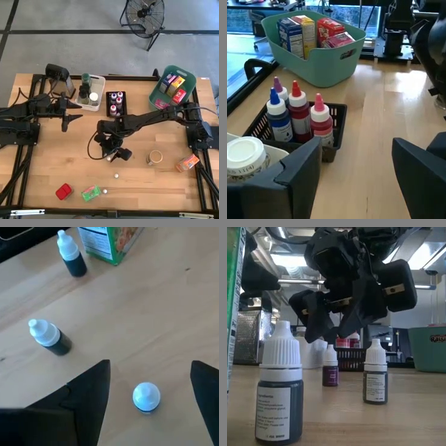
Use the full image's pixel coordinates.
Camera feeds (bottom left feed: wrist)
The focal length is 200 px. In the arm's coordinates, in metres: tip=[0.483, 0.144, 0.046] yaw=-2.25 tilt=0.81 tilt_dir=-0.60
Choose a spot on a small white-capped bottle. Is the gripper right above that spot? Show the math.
Small white-capped bottle: at (146, 397)
Going straight down, the gripper lands at: (152, 384)
Gap right in the image ≈ -0.005 m
Gap up in the image ≈ -0.010 m
Image right, in the arm's axes = (cos(yaw), sin(yaw)) = (cos(-2.25), sin(-2.25)) = (-0.628, -0.778)
Image up, in the arm's axes = (-sin(yaw), cos(yaw)) = (0.778, -0.628)
Move = gap right * image right + gap up * image up = -0.005 * (-0.628, -0.778) + (-0.010) * (0.778, -0.628) = (-0.005, 0.010) m
Target = tip + move = (0.483, 0.144) + (-0.005, 0.010) = (0.478, 0.154) m
Distance to move = sqrt((-0.005)^2 + 0.010^2) = 0.011 m
Lined up (within 0.02 m)? 0.011 < 0.02, so yes
